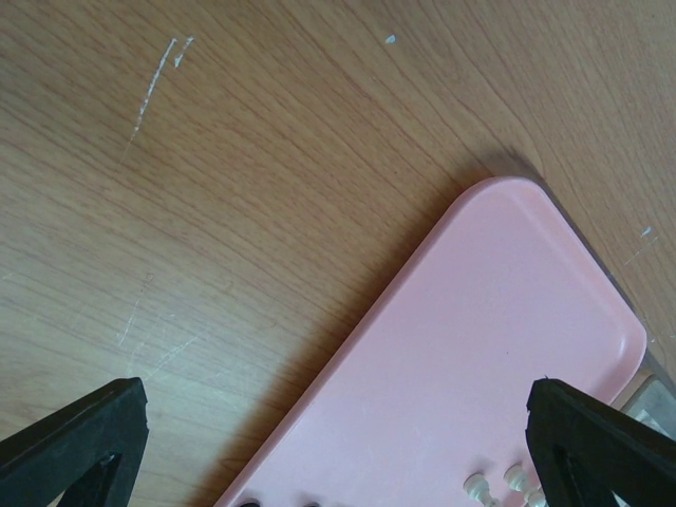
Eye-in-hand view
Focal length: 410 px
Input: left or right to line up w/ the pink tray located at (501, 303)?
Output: Right
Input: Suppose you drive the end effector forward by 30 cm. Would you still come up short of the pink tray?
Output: No
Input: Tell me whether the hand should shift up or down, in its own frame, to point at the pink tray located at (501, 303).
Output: Down
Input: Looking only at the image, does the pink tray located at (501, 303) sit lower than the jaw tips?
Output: No
